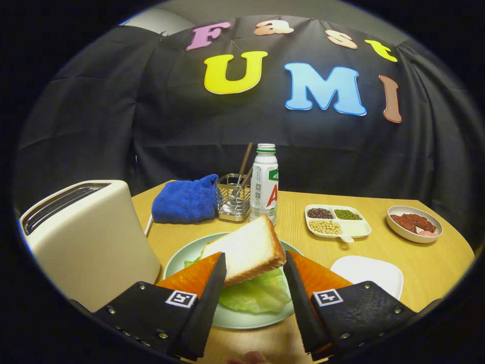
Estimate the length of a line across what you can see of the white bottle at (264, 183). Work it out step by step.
Actual size ≈ 5.7 cm
Edges: (250, 182), (278, 184)
Size in the image = sqrt((278 - 250)^2 + (184 - 182)^2) = 28 px
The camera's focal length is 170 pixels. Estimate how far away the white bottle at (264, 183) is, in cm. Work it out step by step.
Distance = focal length * actual size / size in the image = 170 * 5.7 / 28 = 34.6 cm
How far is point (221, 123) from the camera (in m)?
0.674
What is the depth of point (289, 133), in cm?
64.1
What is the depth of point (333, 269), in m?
0.207
